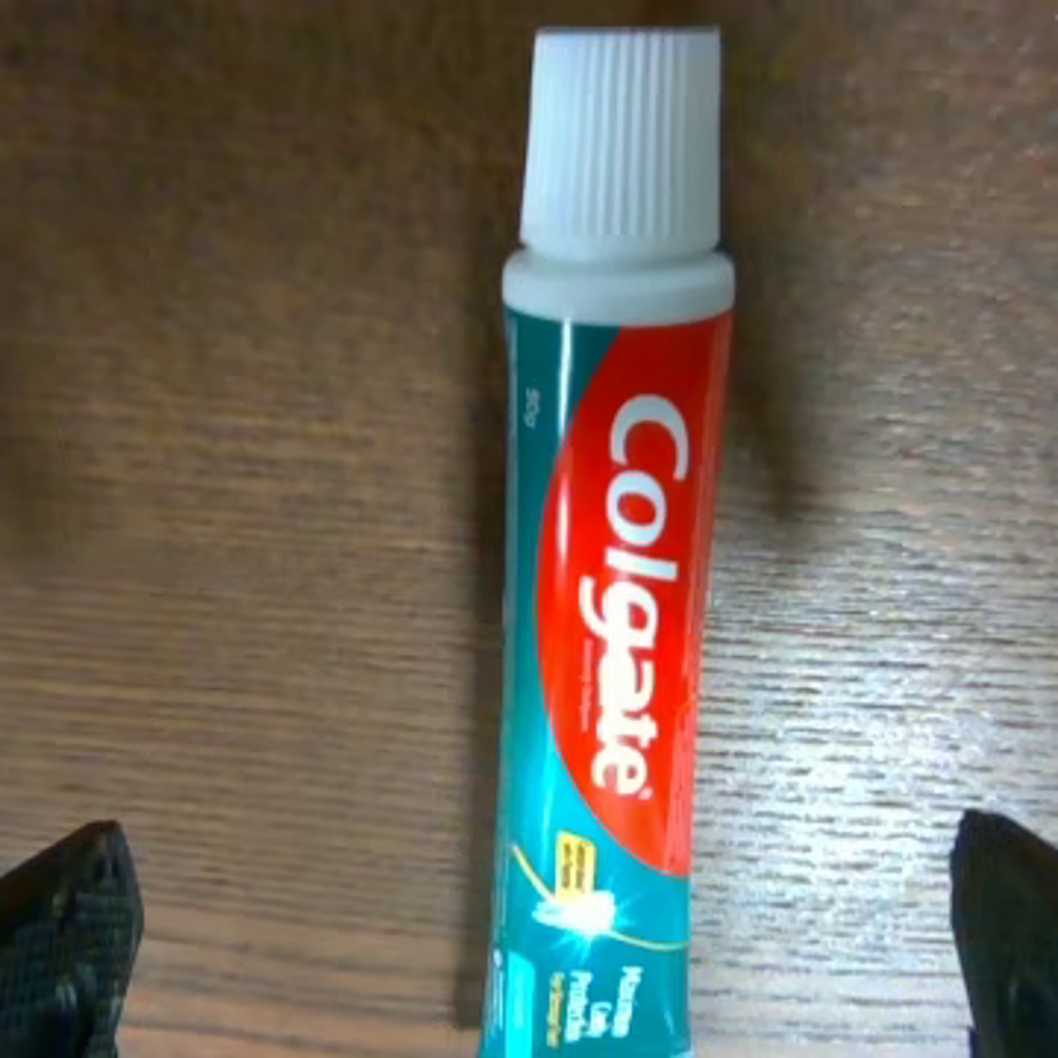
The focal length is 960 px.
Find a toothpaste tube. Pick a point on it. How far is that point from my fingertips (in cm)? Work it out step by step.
Where the fingertips would meet: pixel (515, 875), depth ≈ 9.5 cm
Toothpaste tube: pixel (621, 277), depth ≈ 8.3 cm
Ahead = object depth − fingertip depth = 8.3 − 9.5 = -1.2 cm
Right of the fingertips ≈ 0.9 cm
Down from the fingertips ≈ -5.6 cm
Total distance = √(ahead² + right² + down²) = √((-1.2)² + 0.9² + (-5.6)²) = 5.8 cm
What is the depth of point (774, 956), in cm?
14.3
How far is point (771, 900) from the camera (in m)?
0.139
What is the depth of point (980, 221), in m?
0.100
